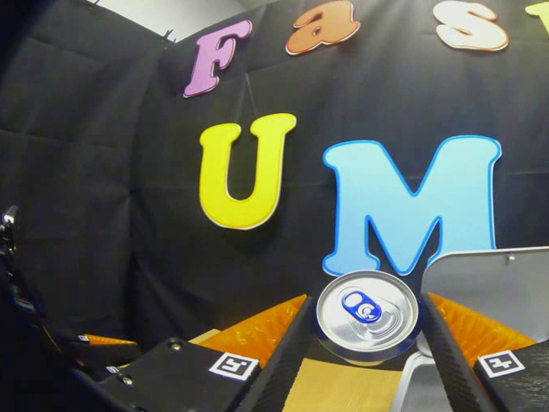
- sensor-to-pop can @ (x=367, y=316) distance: 11.7 centimeters
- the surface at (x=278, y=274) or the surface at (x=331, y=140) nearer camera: the surface at (x=331, y=140)
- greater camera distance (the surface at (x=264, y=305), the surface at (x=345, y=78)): the surface at (x=264, y=305)
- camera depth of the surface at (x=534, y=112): 26.2 centimeters
